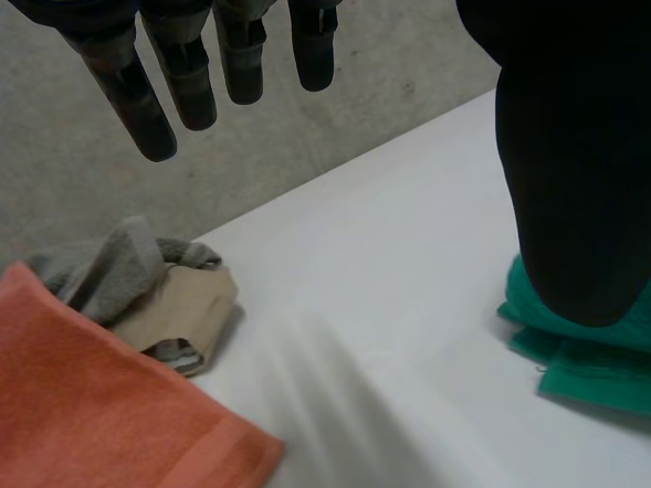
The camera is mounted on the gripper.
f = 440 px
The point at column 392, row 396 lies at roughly 268 mm from the camera.
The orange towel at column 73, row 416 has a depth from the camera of 359 mm.
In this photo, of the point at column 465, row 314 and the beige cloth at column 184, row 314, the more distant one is the beige cloth at column 184, row 314.
